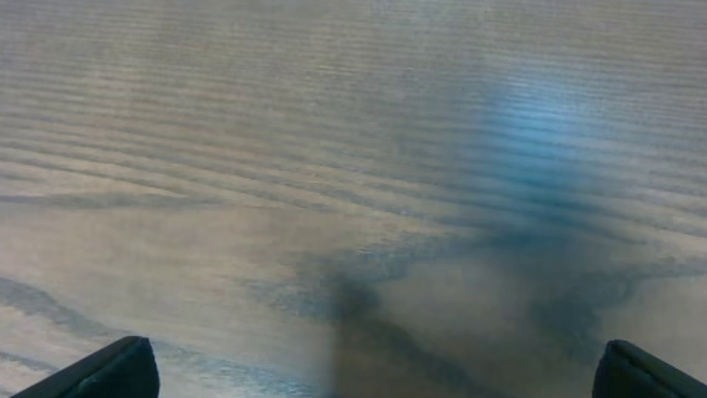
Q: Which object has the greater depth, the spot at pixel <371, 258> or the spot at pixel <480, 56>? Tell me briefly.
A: the spot at pixel <480, 56>
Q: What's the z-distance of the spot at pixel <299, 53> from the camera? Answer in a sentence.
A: It's about 25.0 centimeters away.
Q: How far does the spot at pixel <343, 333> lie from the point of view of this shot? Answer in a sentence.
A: It's roughly 18.8 centimeters from the lens.
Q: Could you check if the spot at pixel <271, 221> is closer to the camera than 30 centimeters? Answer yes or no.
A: Yes
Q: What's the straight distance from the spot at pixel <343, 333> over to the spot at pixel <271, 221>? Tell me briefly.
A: 5.8 centimeters
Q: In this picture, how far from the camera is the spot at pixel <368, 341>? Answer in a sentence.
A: I'd say 18.6 centimeters.
